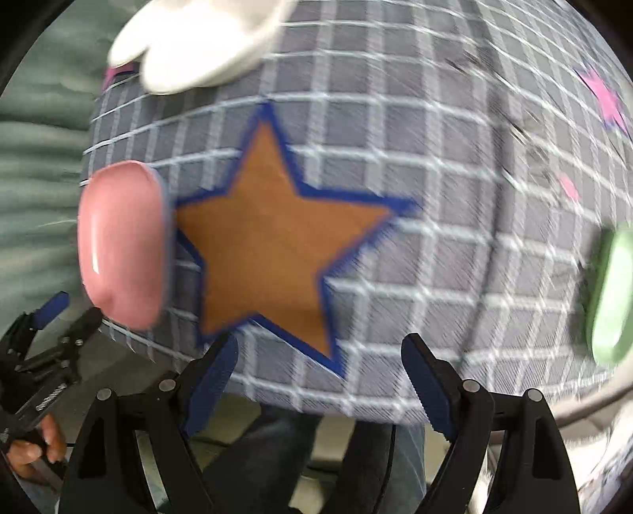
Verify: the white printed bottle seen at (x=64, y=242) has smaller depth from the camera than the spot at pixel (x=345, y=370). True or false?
I can't see the white printed bottle here.

